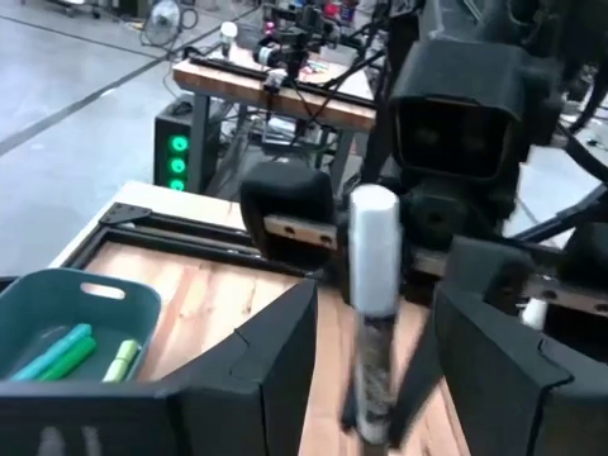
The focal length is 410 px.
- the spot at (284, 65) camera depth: 61 in
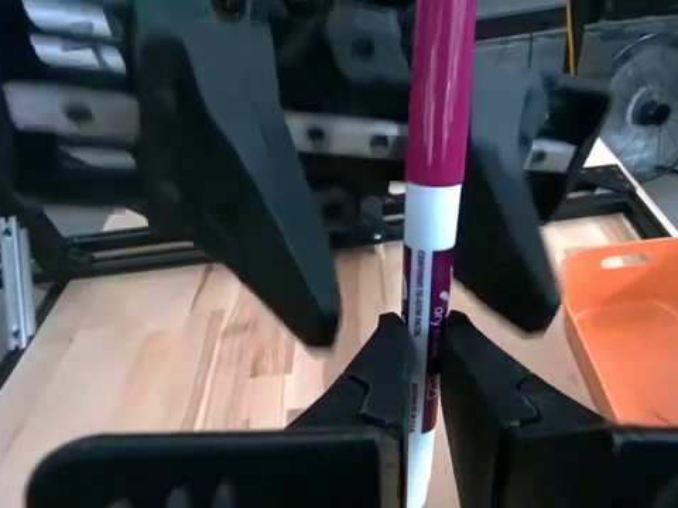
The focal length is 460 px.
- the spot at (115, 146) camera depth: 5 in
